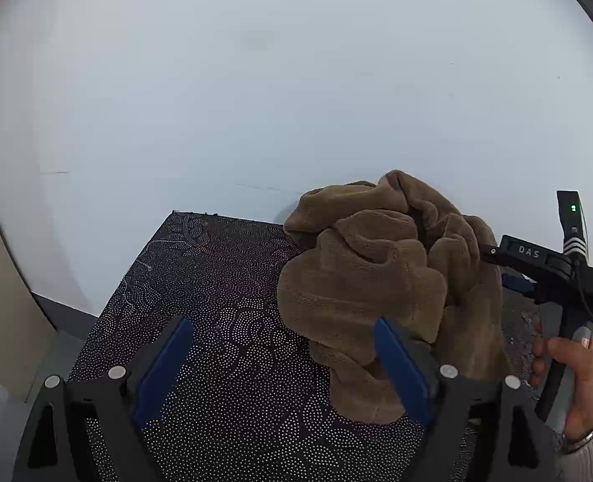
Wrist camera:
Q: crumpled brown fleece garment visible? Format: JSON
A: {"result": true}
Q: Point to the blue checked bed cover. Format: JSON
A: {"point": null}
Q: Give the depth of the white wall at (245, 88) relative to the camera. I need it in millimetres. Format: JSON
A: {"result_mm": 284}
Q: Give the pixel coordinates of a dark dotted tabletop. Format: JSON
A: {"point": [220, 298]}
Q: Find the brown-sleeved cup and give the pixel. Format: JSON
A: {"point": null}
